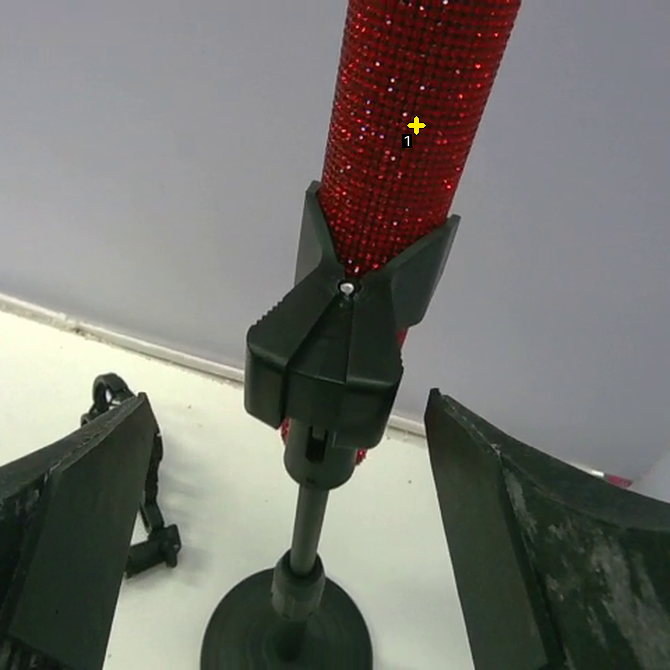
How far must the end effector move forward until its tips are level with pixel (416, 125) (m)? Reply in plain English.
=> Around 0.038 meters forward.
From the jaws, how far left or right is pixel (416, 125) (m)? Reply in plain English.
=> Looks like 0.031 meters to the right.
